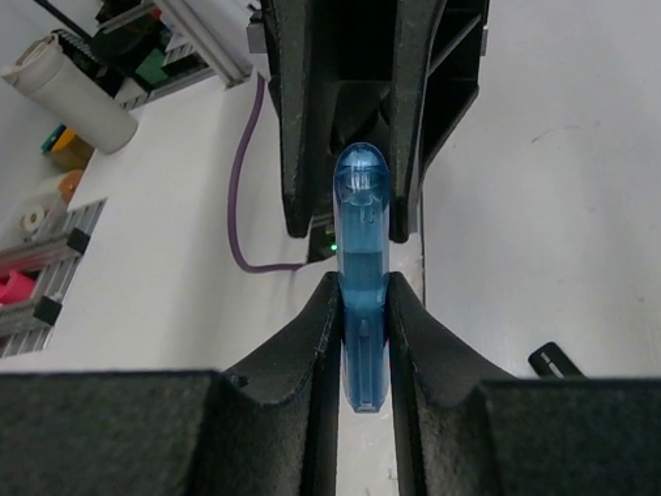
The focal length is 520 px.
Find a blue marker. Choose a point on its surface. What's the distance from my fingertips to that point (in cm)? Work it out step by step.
Where the fingertips would meet: at (367, 269), depth ≈ 14.9 cm
Blue marker: at (363, 179), depth ≈ 11.9 cm
Ahead = object depth - fingertip depth = 11.9 - 14.9 = -3.0 cm
Right of the fingertips ≈ -0.1 cm
Down from the fingertips ≈ -2.4 cm
Distance = sqrt(ahead^2 + right^2 + down^2) = sqrt((-3.0)^2 + (-0.1)^2 + (-2.4)^2) = 3.8 cm
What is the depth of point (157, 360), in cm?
53.8
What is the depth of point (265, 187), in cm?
62.4
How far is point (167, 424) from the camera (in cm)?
3.2
